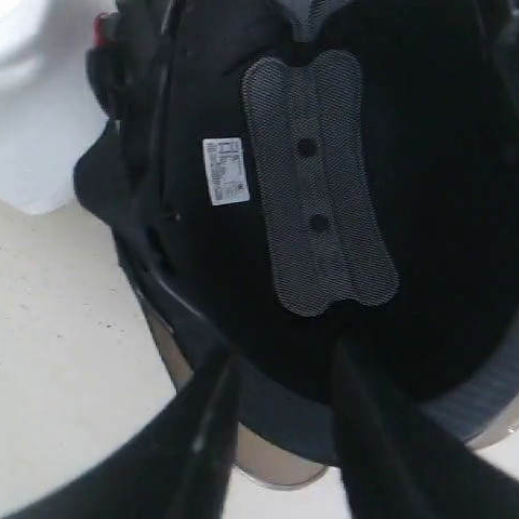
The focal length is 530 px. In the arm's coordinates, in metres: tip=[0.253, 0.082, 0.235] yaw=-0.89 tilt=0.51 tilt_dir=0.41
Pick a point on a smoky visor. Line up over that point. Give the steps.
Smoky visor: at (285, 463)
Where the gripper would land: (226, 331)
Offset right in the picture ≈ 0.029 m
Offset up in the picture ≈ -0.063 m
Picture right, in the arm's axes = (cos(yaw), sin(yaw)) = (cos(-0.89), sin(-0.89)) = (0.629, -0.777)
Picture up, in the arm's axes = (-sin(yaw), cos(yaw)) = (0.777, 0.629)
Move = offset right * picture right + offset up * picture up = 0.029 * (0.629, -0.777) + (-0.063) * (0.777, 0.629) = (-0.031, -0.062) m
New position = tip + move = (0.253, 0.082) + (-0.031, -0.062) = (0.222, 0.020) m
Length of the move = sqrt((-0.031)^2 + (-0.062)^2) = 0.069 m
Lined up before moving (within 0.02 m)? 0.069 >= 0.02, so no
